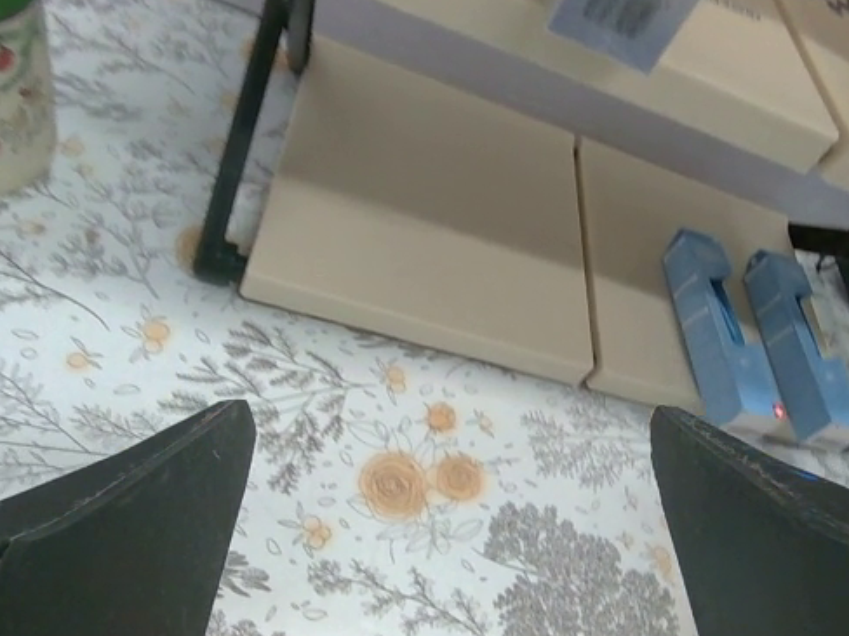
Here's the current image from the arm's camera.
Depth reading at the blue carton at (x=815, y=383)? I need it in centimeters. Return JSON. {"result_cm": 48.3}
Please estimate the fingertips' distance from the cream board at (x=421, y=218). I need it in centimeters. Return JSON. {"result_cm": 33.0}
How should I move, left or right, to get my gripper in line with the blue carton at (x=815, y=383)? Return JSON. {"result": "right"}
